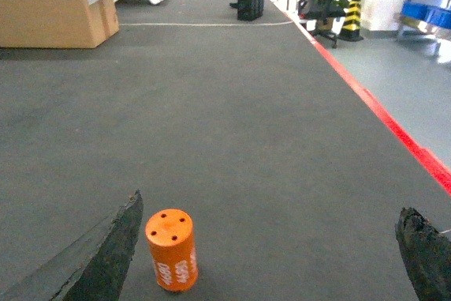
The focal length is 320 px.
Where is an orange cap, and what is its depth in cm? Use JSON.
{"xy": [168, 229], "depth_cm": 30.1}
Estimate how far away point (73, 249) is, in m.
0.076
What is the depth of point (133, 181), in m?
0.486
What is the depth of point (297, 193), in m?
0.465
